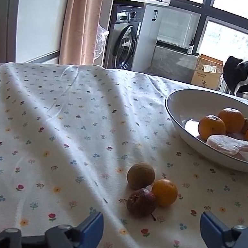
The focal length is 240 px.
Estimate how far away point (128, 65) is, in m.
2.019
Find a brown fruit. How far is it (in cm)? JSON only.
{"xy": [139, 175], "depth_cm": 23.3}
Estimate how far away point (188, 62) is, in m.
2.715
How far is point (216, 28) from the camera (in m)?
2.470
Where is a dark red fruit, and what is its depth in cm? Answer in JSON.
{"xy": [141, 202], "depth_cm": 20.6}
